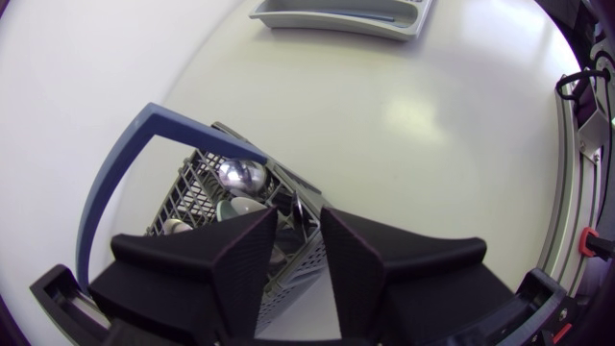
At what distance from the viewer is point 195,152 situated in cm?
19.8

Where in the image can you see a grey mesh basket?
(187, 192)

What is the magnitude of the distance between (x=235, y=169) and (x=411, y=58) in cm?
27.9

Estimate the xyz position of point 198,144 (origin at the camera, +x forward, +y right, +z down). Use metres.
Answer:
(0.118, -0.058, -0.007)

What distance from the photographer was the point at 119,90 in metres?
0.454

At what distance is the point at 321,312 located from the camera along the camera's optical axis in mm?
201

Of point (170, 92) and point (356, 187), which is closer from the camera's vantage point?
point (356, 187)

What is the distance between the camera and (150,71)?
0.513 m

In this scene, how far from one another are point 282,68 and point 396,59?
194mm

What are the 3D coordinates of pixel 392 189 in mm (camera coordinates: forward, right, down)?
(218, 102, 36)

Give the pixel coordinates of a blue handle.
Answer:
(106, 183)

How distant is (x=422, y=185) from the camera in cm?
20.5

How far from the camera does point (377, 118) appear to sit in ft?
0.836

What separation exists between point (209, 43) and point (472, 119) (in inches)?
27.48

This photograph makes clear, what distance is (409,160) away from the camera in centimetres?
22.0

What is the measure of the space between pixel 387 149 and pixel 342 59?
16.8cm

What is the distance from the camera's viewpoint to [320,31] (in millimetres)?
362

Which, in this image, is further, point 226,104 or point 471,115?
point 226,104

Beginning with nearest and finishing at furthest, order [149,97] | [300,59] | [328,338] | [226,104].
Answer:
[328,338], [300,59], [226,104], [149,97]
